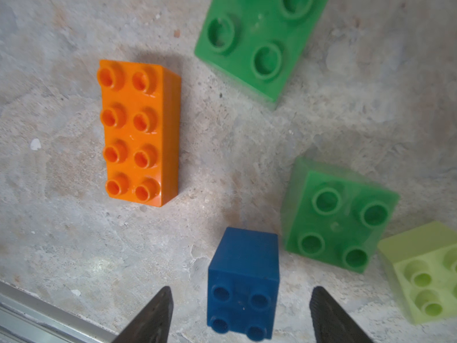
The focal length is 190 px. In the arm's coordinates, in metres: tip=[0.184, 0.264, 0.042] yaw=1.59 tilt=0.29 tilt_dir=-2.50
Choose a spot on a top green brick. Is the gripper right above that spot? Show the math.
Top green brick: at (255, 34)
Where the gripper would land: (244, 292)
Gap right in the picture ≈ 0.005 m
Gap up in the picture ≈ 0.099 m
Picture right, in the arm's axes = (cos(yaw), sin(yaw)) = (cos(1.59), sin(1.59)) = (-0.019, 1.000)
Picture up, in the arm's axes = (-sin(yaw), cos(yaw)) = (-1.000, -0.019)
Move = gap right × picture right + gap up × picture up = 0.005 × (-0.019, 1.000) + 0.099 × (-1.000, -0.019) = (-0.099, 0.003) m
Goal = tip + move = (0.184, 0.264) + (-0.099, 0.003) = (0.085, 0.267) m
Distance to move = √((-0.099)² + 0.003²) = 0.099 m
Lined up (within 0.02 m)? 0.099 ≥ 0.02, so no
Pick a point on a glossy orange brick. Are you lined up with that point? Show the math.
Glossy orange brick: at (141, 88)
Where the gripper would land: (244, 292)
Gap right in the picture ≈ -0.048 m
Gap up in the picture ≈ 0.089 m
Picture right, in the arm's axes = (cos(yaw), sin(yaw)) = (cos(1.59), sin(1.59)) = (-0.019, 1.000)
Picture up, in the arm's axes = (-sin(yaw), cos(yaw)) = (-1.000, -0.019)
Move = gap right × picture right + gap up × picture up = -0.048 × (-0.019, 1.000) + 0.089 × (-1.000, -0.019) = (-0.088, -0.050) m
Goal = tip + move = (0.184, 0.264) + (-0.088, -0.050) = (0.096, 0.214) m
Distance to move = √((-0.088)² + (-0.050)²) = 0.101 m
Lined up (within 0.02 m)? 0.101 ≥ 0.02, so no
